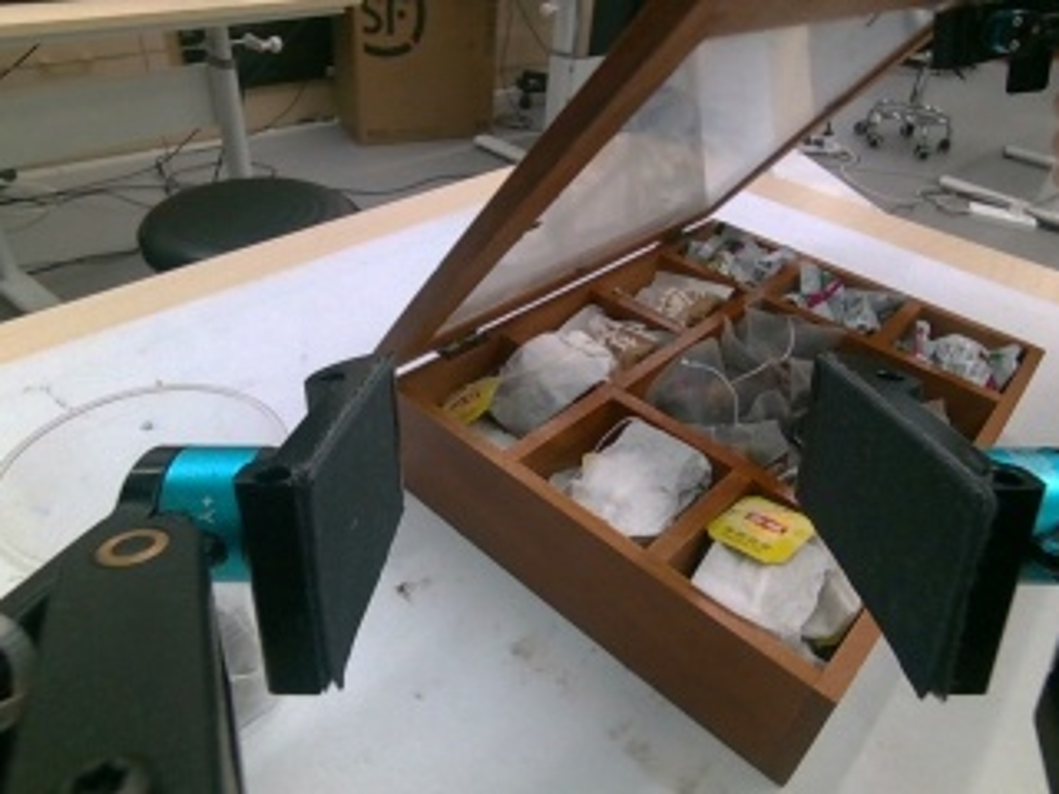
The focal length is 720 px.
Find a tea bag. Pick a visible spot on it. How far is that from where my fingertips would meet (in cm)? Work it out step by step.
Where the fingertips would meet: pixel (601, 444), depth ≈ 11.4 cm
Tea bag: pixel (640, 481), depth ≈ 25.5 cm
Ahead = object depth - fingertip depth = 25.5 - 11.4 = 14.1 cm
Right of the fingertips ≈ 2.6 cm
Down from the fingertips ≈ 2.2 cm
Total distance = sqrt(ahead^2 + right^2 + down^2) = sqrt(14.1^2 + 2.6^2 + 2.2^2) = 14.5 cm
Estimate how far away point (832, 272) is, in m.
0.403
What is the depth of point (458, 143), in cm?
275.9
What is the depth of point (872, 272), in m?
0.535
